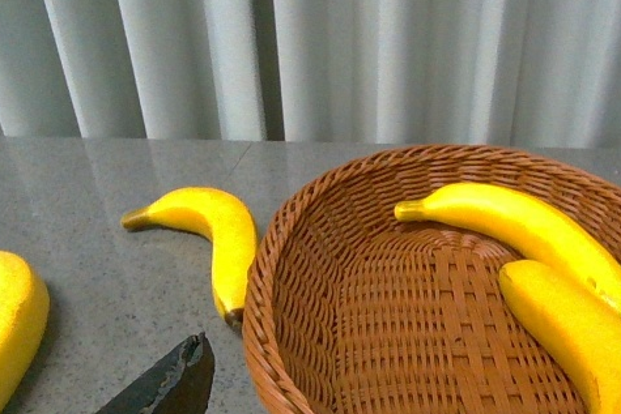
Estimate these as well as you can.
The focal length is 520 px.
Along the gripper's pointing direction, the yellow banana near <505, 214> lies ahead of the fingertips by 26.7 centimetres.
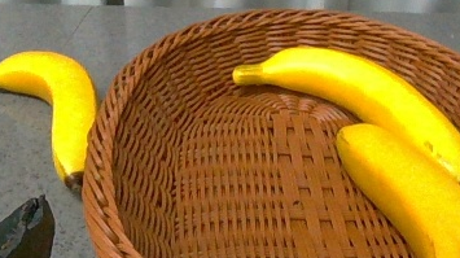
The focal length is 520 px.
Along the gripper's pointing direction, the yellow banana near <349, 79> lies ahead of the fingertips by 26.3 centimetres.
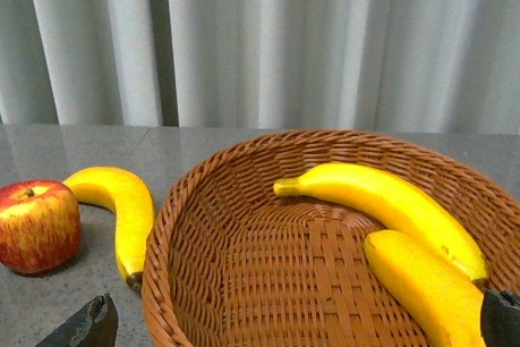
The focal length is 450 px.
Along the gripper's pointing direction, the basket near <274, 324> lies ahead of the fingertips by 13.9 centimetres.
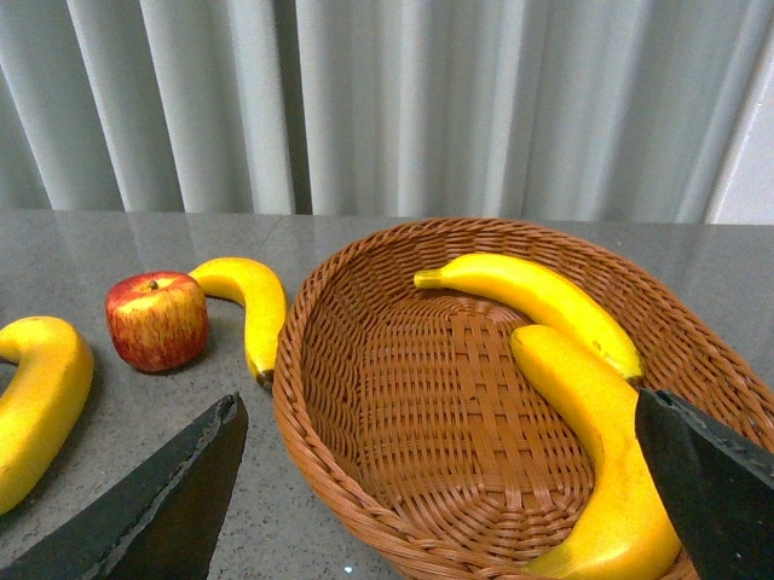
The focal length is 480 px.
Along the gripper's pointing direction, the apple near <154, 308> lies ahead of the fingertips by 20.6 centimetres.
